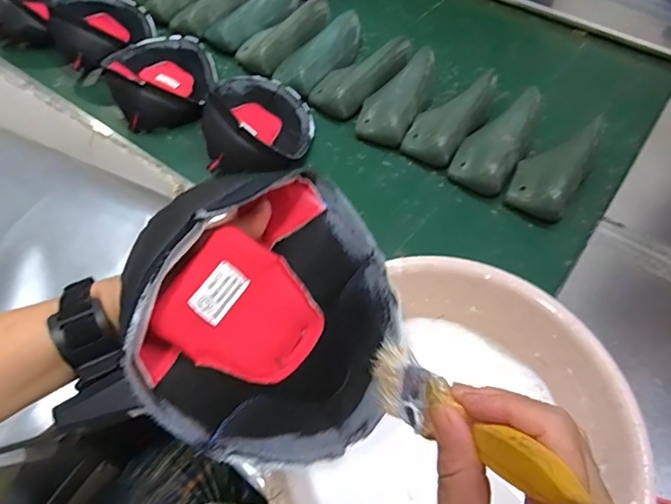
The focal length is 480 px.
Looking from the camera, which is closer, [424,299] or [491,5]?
[424,299]

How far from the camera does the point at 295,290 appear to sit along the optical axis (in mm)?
323

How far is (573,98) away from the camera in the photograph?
2.914 feet

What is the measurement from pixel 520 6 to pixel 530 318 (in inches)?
33.75

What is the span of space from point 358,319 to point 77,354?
194 millimetres

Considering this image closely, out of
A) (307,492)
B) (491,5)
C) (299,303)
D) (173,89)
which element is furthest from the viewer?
(491,5)

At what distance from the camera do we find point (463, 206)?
727 millimetres

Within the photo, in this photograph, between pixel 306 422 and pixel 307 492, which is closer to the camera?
pixel 306 422

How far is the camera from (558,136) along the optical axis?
83.3cm

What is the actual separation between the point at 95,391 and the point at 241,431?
0.352 feet

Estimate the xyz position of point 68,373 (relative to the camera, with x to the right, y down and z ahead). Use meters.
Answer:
(-0.185, 0.084, 0.329)

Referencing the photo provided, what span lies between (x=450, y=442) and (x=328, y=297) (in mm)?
149

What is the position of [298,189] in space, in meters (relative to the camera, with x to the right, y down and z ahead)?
(-0.026, -0.044, 0.332)

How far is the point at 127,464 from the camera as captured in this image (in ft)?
1.813

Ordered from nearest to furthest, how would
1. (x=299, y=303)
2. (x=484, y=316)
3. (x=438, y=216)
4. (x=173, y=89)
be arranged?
(x=299, y=303)
(x=484, y=316)
(x=438, y=216)
(x=173, y=89)

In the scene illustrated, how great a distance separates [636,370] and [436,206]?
33.5 cm

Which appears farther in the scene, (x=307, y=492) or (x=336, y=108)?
(x=336, y=108)

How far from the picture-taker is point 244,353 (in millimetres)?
311

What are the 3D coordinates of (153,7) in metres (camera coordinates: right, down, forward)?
(-0.382, -0.512, 0.999)

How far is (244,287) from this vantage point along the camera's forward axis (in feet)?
0.989

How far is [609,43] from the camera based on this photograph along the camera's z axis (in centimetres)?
97.4

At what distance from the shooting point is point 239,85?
800 millimetres

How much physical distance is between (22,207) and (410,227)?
551 millimetres
